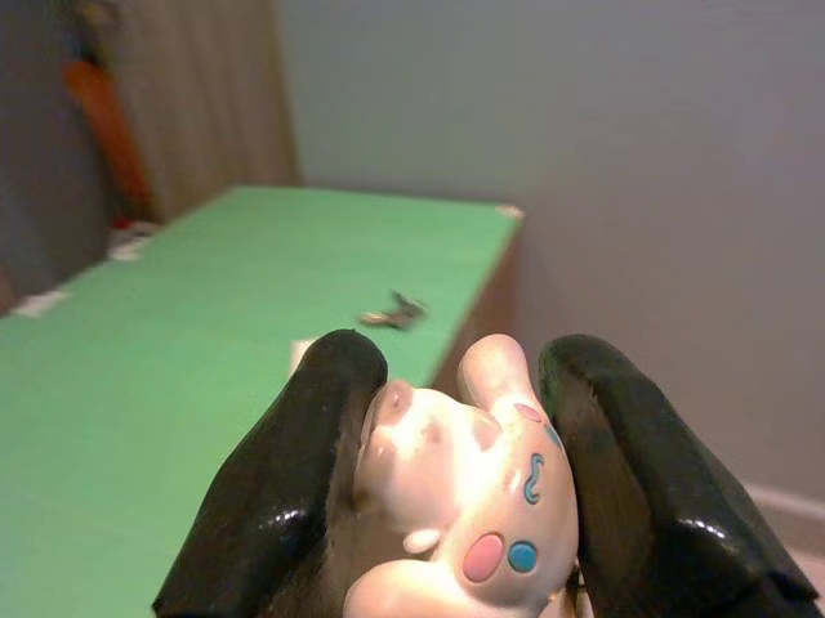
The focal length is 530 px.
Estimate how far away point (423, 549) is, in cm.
7.1
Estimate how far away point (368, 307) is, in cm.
49.7
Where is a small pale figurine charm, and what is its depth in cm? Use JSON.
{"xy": [471, 482], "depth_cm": 7.5}
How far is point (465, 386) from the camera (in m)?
0.102
